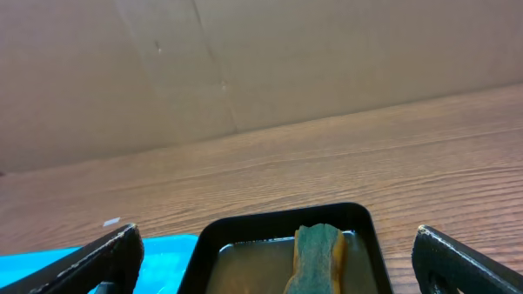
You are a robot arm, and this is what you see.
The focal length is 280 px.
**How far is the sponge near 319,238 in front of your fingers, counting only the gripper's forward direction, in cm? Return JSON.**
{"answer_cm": 14.4}

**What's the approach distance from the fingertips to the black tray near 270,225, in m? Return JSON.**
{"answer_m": 0.183}

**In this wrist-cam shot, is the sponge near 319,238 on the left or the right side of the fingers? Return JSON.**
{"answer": "right"}

